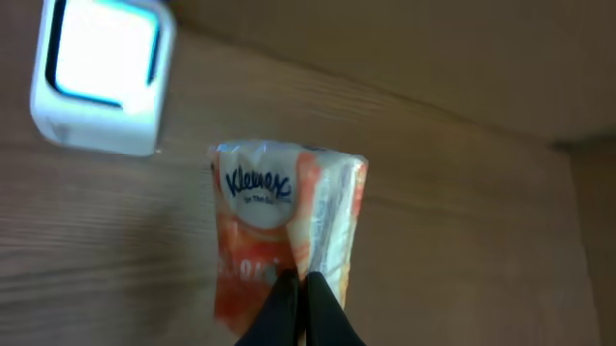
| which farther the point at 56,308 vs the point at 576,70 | the point at 576,70 |
